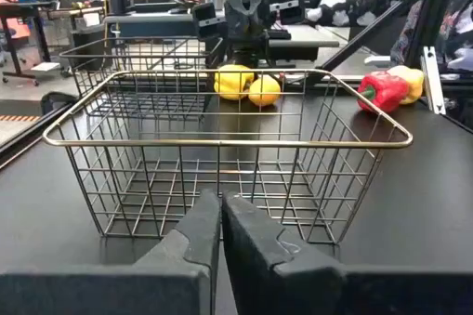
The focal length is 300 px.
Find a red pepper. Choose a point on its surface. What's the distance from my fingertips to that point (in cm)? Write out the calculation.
Where the fingertips would meet: at (221, 203), depth: about 11.0 cm
Red pepper: at (383, 86), depth: about 55.9 cm
Ahead = object depth - fingertip depth = 55.9 - 11.0 = 44.9 cm
Right of the fingertips: about 34.6 cm
Down from the fingertips: about -13.9 cm
Distance = sqrt(ahead^2 + right^2 + down^2) = sqrt(44.9^2 + 34.6^2 + (-13.9)^2) = 58.4 cm
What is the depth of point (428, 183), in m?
0.373
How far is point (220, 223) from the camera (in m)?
0.089
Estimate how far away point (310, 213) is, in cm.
32.8
